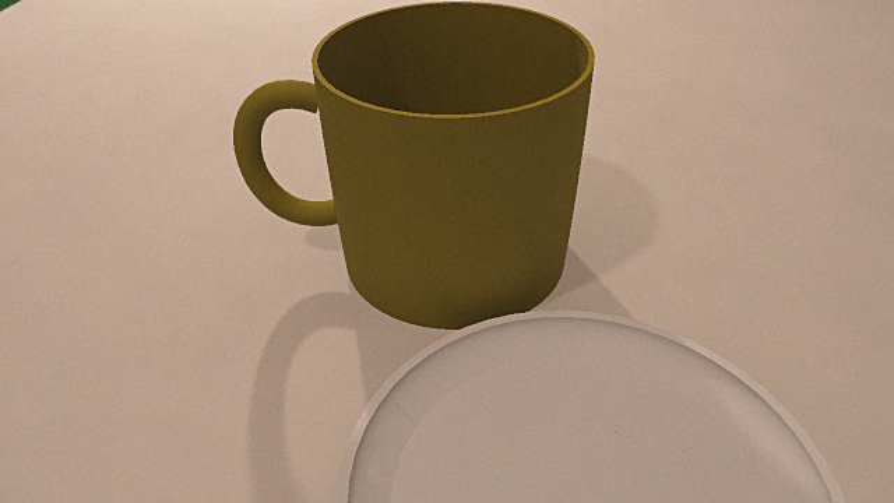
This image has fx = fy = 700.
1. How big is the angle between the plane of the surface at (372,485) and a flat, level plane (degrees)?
Around 30 deg
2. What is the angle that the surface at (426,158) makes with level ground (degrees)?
Around 90 deg
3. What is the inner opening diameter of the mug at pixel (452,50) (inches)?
Around 3.6 in
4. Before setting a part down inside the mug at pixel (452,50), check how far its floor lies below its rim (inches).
Around 3.3 in
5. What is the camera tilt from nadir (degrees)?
Around 51 deg
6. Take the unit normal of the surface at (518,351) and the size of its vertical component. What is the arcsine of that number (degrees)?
Around 64 deg
